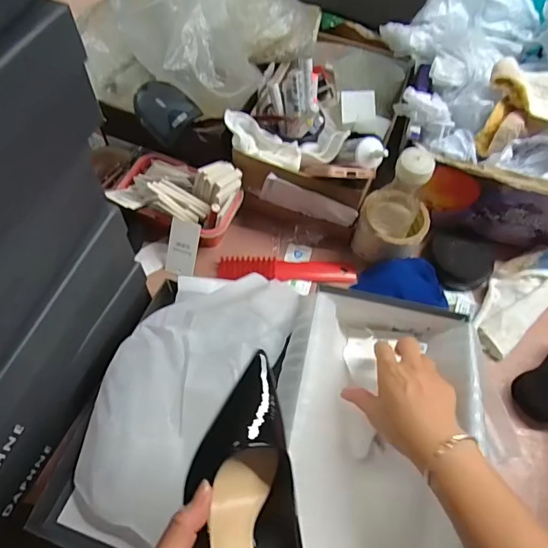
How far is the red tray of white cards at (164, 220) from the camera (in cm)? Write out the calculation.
Opposite edges: (124, 174), (230, 224)
Physical span ≈ 16.7 cm
Span in pixels = √((230 - 124)² + (224 - 174)²) = 117 px
Focal length ≈ 450 px
Distance = focal length × physical span / span in pixels = 450 × 16.7 / 117 = 64.2 cm
